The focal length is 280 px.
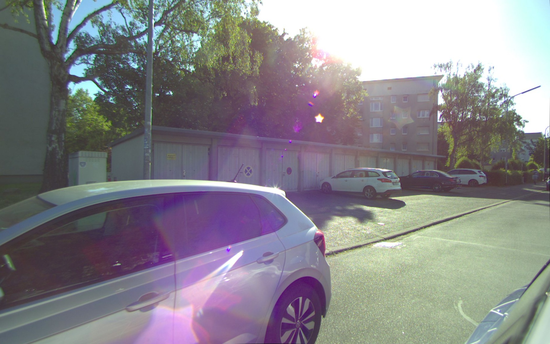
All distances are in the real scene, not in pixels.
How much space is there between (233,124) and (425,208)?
1780 cm

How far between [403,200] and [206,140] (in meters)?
9.28

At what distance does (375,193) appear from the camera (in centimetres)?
1372

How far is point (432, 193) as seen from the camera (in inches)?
660

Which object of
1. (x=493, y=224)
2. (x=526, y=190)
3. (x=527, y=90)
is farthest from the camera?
(x=527, y=90)

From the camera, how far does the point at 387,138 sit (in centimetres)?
4916

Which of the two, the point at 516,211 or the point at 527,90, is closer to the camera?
the point at 516,211

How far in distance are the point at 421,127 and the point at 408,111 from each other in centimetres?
332

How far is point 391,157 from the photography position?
2323 cm

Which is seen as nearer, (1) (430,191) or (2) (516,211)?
(2) (516,211)

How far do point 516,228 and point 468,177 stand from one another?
69.0 feet

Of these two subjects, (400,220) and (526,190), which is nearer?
(400,220)

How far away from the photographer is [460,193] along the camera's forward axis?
57.0 ft

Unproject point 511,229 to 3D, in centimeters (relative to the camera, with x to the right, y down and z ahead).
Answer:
(618, 151, 732)

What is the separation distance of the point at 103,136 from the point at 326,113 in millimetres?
31776

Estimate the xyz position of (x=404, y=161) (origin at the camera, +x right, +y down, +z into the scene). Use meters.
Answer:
(11.49, -0.62, 24.61)

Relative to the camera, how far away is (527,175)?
106ft

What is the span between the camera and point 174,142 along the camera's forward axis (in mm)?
11710

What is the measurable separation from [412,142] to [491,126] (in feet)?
69.2

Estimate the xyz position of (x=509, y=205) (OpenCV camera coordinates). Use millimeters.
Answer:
(10307, 1531, 12293)

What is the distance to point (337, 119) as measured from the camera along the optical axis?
101 feet

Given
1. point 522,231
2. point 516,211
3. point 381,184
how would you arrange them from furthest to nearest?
point 381,184
point 516,211
point 522,231

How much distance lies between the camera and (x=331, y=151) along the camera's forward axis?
18200mm
